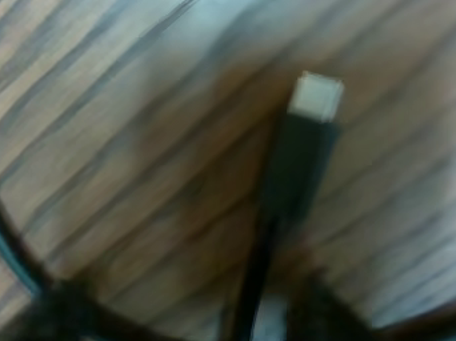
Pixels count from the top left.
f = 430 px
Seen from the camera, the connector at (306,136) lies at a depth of 8.3 centimetres.
